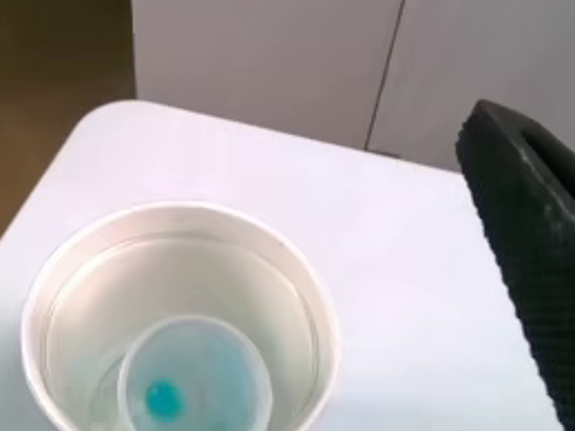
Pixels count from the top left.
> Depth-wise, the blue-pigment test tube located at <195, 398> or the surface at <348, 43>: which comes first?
the blue-pigment test tube located at <195, 398>
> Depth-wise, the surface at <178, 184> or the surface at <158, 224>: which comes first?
the surface at <158, 224>
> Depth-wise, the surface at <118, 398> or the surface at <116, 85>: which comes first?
the surface at <118, 398>
